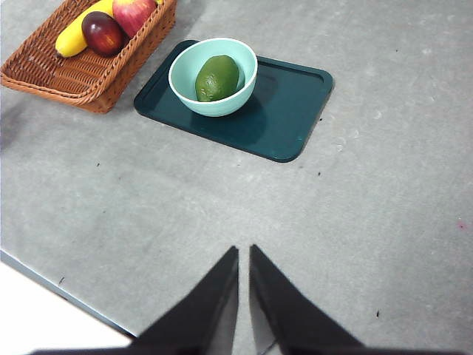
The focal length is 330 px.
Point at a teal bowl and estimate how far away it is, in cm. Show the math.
Location: (186, 66)
Endpoints: (185, 105), (246, 44)
Size in the image = √((246 - 185)² + (105 - 44)²) = 86 px
True size ≈ 12.0 cm
Depth = focal length · true size / size in the image = 330 · 12.0 / 86 = 46.0 cm
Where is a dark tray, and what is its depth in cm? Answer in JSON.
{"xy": [271, 127], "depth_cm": 44.9}
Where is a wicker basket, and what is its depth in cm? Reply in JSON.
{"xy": [75, 86], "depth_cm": 53.3}
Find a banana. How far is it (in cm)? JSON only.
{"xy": [71, 44], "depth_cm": 53.3}
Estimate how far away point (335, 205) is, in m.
0.385
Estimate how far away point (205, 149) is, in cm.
45.1
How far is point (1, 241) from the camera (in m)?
0.420
